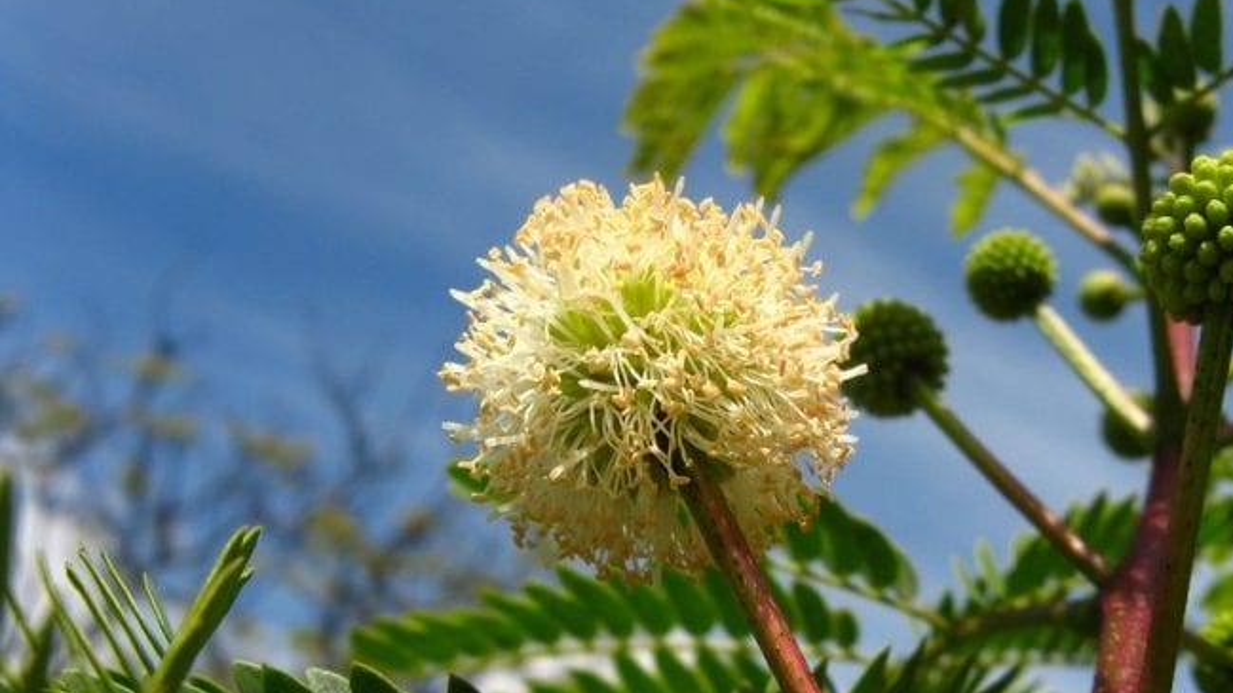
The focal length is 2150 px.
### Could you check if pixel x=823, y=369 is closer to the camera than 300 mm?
Yes

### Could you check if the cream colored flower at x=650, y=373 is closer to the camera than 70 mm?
No

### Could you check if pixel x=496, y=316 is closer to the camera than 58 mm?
No

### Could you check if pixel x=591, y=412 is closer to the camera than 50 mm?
No

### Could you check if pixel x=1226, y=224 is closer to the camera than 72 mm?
No

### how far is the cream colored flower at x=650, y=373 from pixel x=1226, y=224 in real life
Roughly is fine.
3 cm

